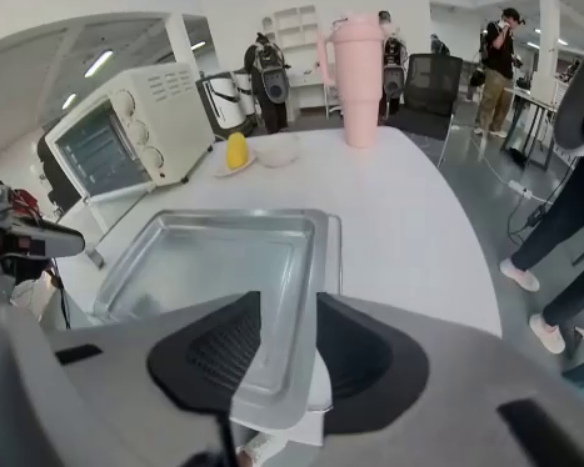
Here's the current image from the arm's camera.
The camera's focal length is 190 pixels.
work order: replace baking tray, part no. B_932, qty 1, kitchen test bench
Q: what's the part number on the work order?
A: the part number is B_932.
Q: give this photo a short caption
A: robot gripper over a table in a lab
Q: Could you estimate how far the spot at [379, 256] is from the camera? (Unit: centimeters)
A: 20.2
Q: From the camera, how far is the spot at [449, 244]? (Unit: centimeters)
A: 18.9
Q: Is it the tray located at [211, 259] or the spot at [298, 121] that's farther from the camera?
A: spot at [298, 121]
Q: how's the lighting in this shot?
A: it's bright and even, with ceiling lights on indoors.
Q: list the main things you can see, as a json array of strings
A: ["metal tray", "toaster oven", "pink tumbler", "yellow object on a plate", "white table", "office chair", "people", "gripper"]
